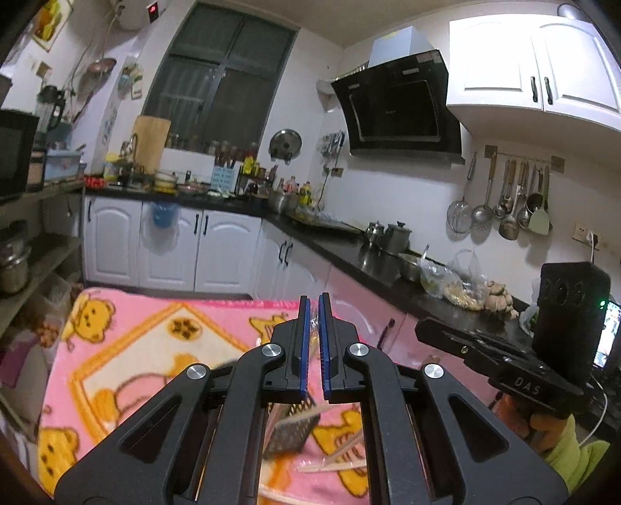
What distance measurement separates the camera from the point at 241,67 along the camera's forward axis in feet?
5.614

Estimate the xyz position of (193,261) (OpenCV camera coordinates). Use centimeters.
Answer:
(-77.9, 9.4, 146.1)

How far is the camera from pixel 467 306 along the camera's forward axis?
24.03 inches

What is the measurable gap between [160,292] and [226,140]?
4.499ft

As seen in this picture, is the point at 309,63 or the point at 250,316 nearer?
the point at 250,316

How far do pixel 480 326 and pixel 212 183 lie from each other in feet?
6.479

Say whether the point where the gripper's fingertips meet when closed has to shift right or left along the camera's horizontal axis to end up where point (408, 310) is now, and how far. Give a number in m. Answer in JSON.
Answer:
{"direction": "right", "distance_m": 0.272}

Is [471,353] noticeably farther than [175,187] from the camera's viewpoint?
No

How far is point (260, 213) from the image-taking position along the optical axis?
1.593m

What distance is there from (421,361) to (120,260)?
168.0 centimetres

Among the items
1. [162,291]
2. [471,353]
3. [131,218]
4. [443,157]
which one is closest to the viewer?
[471,353]

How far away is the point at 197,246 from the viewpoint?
1.443 m

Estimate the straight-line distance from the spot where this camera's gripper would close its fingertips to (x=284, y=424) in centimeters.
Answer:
21.8

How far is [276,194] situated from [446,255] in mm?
1180

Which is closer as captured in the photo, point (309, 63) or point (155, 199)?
point (155, 199)

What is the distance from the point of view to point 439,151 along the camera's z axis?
1.022 meters

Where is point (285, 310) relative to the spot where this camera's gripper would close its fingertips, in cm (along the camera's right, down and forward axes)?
(-7.7, 16.4, 60.8)

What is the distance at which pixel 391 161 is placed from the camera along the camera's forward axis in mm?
1417

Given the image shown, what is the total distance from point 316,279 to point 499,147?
109.9cm

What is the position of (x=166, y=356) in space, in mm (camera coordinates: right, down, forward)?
(-297, 226, 392)

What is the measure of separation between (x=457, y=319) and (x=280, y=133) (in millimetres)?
1982

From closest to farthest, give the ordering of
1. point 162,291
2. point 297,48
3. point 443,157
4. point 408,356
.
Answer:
point 408,356
point 443,157
point 162,291
point 297,48

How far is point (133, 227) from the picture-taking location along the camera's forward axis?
1183mm

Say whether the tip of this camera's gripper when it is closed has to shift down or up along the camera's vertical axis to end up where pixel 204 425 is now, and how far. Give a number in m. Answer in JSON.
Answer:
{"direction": "down", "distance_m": 0.017}

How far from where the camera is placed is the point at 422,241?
1189 millimetres

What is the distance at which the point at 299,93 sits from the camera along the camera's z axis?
1.957 m

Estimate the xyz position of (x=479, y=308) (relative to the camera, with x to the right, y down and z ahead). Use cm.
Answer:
(53.8, 19.4, 60.6)
